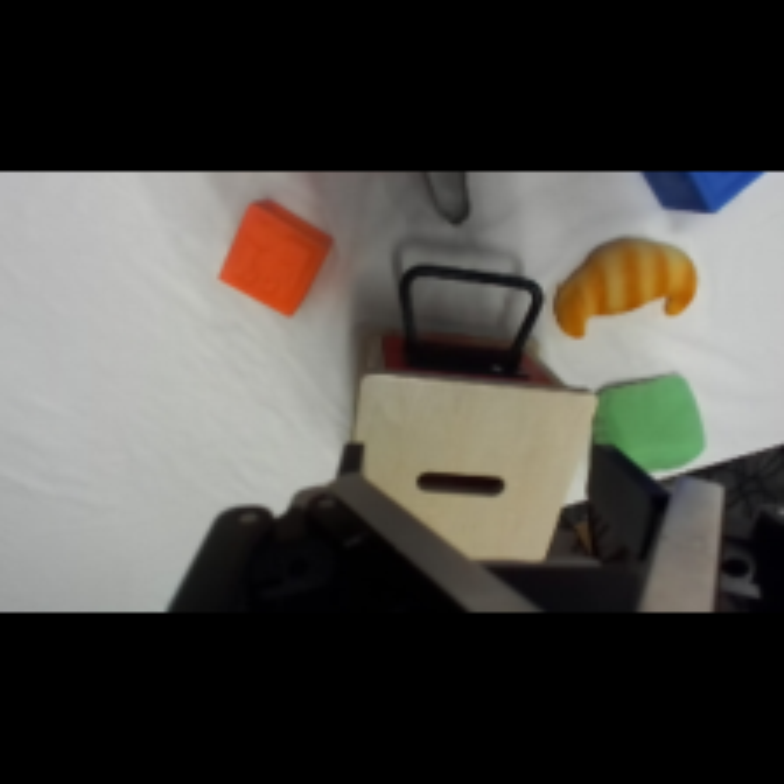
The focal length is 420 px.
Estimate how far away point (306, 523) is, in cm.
10.6
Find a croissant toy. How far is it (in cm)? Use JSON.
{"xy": [621, 274], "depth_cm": 32.7}
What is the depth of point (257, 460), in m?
0.413
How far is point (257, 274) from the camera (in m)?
0.290
